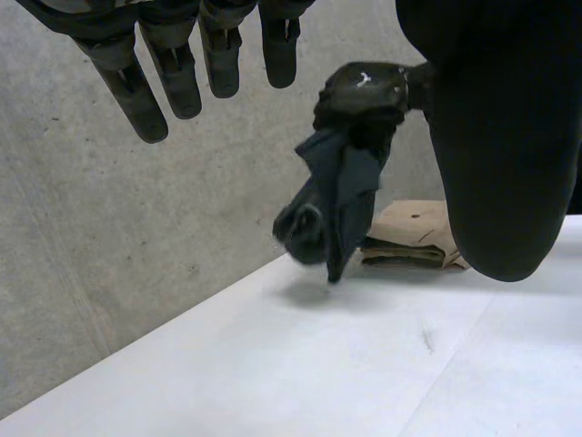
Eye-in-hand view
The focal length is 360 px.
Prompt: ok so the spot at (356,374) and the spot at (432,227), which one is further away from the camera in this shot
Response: The spot at (432,227), I'd say.

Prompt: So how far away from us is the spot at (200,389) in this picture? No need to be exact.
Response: The camera is 0.46 metres from the spot at (200,389).

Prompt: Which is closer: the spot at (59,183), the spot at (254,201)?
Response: The spot at (59,183), it seems.

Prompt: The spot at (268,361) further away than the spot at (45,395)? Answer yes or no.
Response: No.

